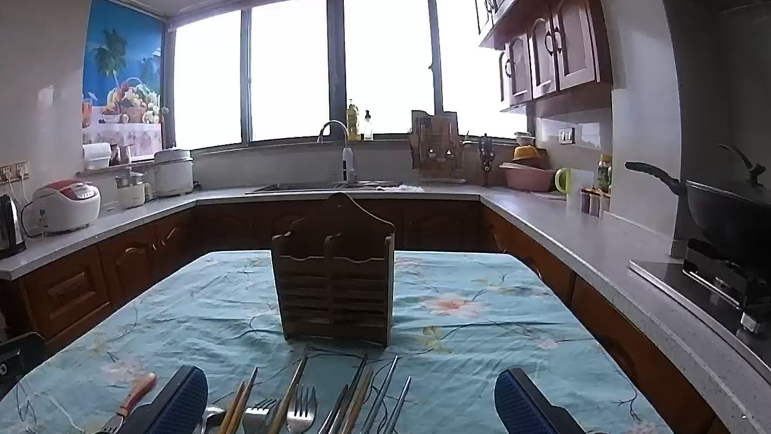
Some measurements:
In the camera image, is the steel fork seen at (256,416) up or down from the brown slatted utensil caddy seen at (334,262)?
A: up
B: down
B
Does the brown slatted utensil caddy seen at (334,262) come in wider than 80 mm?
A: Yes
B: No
A
